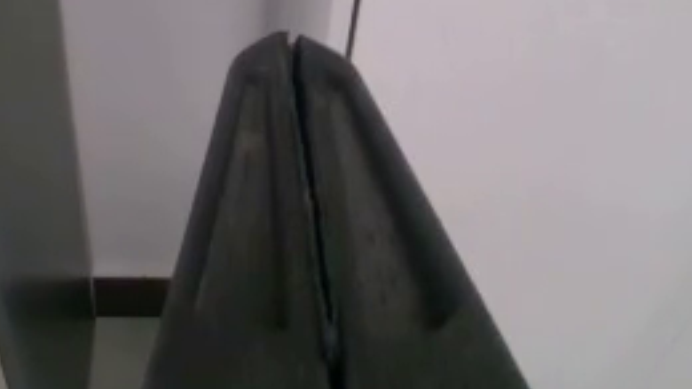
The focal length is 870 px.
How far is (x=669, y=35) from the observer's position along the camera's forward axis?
0.41 meters

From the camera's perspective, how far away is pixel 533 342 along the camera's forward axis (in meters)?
0.59

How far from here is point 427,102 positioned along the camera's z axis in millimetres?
423

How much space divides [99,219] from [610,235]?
0.52 meters

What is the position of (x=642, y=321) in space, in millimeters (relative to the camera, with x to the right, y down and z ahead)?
(182, 77, 587)

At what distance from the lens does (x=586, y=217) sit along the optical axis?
1.645 ft

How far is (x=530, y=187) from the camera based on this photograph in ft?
1.57

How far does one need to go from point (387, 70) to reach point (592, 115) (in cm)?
10.8

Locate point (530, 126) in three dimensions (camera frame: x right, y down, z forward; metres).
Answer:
(0.089, -0.034, 0.443)

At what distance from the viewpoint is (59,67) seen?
0.67 m

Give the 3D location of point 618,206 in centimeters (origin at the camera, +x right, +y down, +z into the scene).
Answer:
(14.5, 0.5, 49.8)

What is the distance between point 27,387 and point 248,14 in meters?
0.33

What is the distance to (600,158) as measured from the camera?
0.47 meters

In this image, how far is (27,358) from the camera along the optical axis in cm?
59.8

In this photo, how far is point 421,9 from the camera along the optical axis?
38.0 cm
